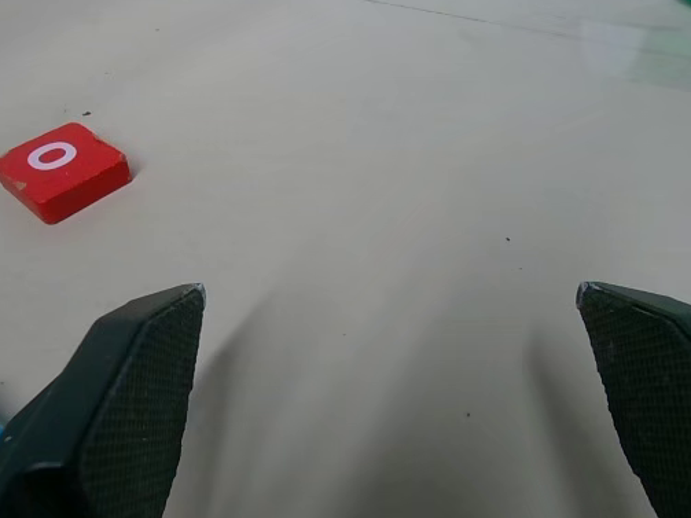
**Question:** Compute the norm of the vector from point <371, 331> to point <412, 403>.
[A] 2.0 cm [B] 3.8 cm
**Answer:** [A]

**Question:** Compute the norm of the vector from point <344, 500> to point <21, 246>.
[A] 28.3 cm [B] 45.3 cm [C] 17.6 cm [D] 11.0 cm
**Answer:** [D]

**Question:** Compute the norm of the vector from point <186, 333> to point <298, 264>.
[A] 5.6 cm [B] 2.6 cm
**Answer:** [A]

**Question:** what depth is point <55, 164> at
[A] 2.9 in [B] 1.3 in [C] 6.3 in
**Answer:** [C]

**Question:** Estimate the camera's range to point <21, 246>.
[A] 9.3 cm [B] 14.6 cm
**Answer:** [B]

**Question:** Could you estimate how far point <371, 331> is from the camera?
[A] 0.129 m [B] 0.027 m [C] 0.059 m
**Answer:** [A]

